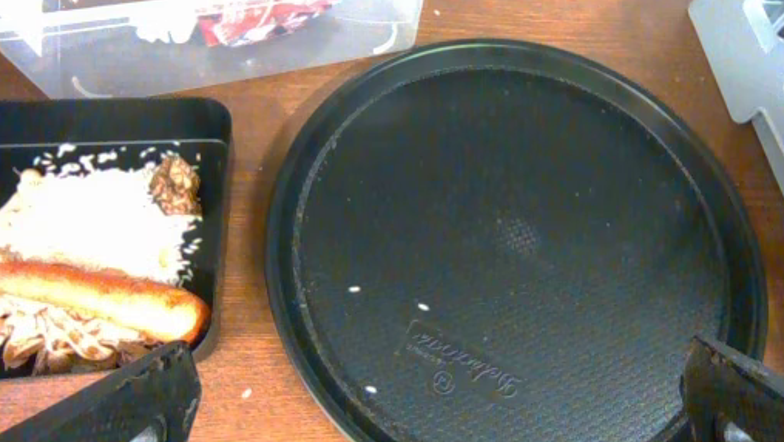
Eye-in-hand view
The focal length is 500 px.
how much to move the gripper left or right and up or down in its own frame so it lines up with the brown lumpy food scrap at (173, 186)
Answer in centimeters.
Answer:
Move the gripper 19.4 cm left and 8.4 cm down.
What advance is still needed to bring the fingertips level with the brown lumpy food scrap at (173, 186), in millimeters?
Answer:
Estimated 250 mm.
